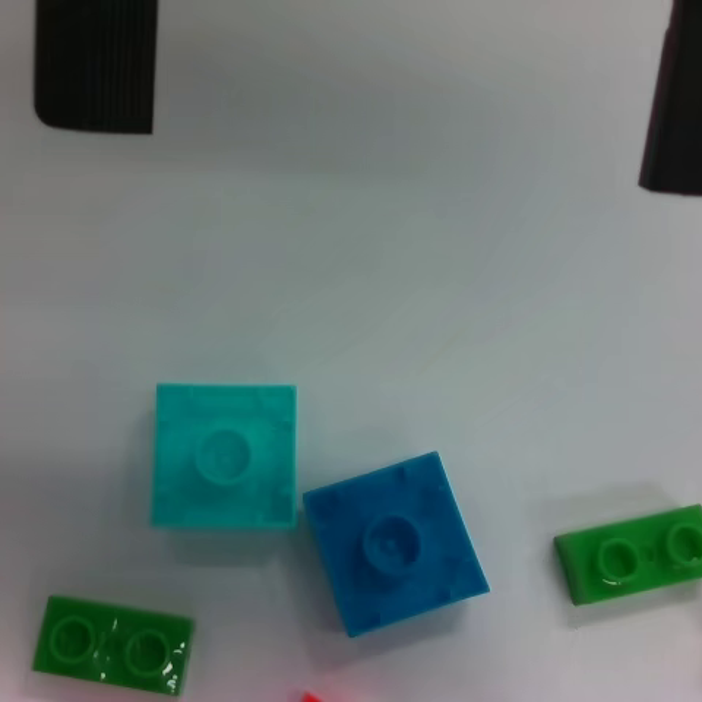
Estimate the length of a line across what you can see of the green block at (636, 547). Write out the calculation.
Actual span ≈ 1.5 cm
Edges: (630, 520), (646, 590)
Span in pixels = sqrt((646 - 630)^2 + (590 - 520)^2) = 72 px
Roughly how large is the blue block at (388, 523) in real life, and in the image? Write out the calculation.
Actual span ≈ 3.1 cm
Edges: (371, 472), (418, 614)
Span in pixels = sqrt((418 - 371)^2 + (614 - 472)^2) = 150 px
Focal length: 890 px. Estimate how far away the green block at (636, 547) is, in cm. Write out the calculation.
Distance from the camera = focal length * actual span / span in pixels = 890 * 1.5 / 72 = 18.5 cm
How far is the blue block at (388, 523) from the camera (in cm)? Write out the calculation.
Distance from the camera = focal length * actual span / span in pixels = 890 * 3.1 / 150 = 18.4 cm
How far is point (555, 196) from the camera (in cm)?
22.5
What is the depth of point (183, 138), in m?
0.228
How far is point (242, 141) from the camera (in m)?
0.228
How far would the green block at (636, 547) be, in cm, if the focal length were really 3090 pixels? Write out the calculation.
Distance from the camera = focal length * actual span / span in pixels = 3090 * 1.5 / 72 = 64.4 cm
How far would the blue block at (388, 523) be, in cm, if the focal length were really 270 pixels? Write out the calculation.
Distance from the camera = focal length * actual span / span in pixels = 270 * 3.1 / 150 = 5.6 cm
